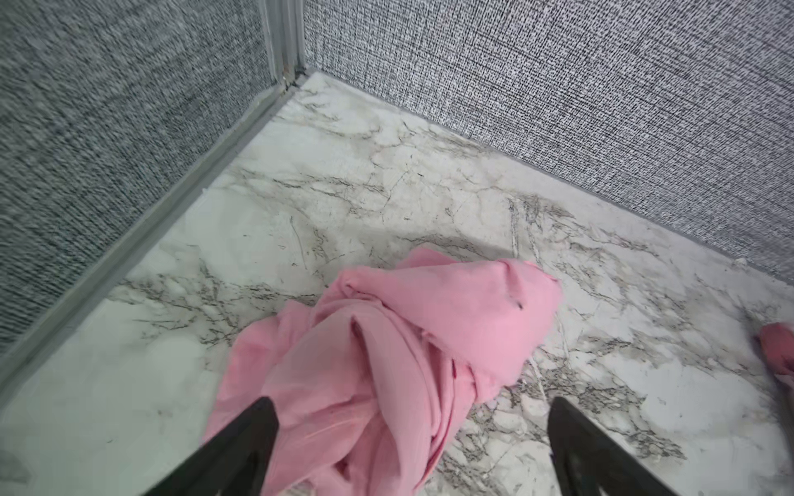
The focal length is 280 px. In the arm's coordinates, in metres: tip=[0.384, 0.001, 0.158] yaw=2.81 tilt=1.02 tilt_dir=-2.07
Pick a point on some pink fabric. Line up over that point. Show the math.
Pink fabric: at (373, 369)
Spot straight below the gripper: (368, 421)
Offset right in the image ≈ 0.000 m
Offset up in the image ≈ 0.025 m
Image right, in the arm's axes = (cos(yaw), sin(yaw)) = (cos(2.81), sin(2.81)) = (-0.946, 0.326)
Image up, in the arm's axes = (-sin(yaw), cos(yaw)) = (-0.326, -0.946)
Move = offset right * image right + offset up * image up = 0.000 * (-0.946, 0.326) + 0.025 * (-0.326, -0.946) = (-0.008, -0.024) m
Target = tip + move = (0.384, 0.001) + (-0.008, -0.024) = (0.376, -0.023) m
Length of the move = sqrt((-0.008)^2 + (-0.024)^2) = 0.025 m
Lined up already (within 0.02 m)? 0.025 >= 0.02, so no
